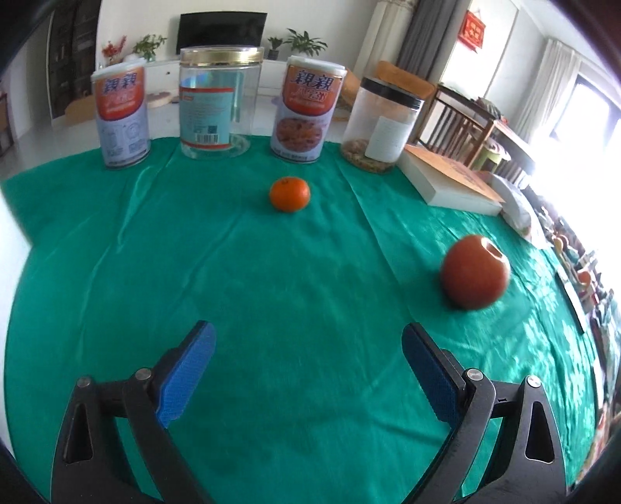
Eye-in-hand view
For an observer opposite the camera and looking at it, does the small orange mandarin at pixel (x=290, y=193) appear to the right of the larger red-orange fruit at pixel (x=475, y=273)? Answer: yes
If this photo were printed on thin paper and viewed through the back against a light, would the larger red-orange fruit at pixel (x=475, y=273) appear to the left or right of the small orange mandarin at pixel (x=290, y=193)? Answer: left
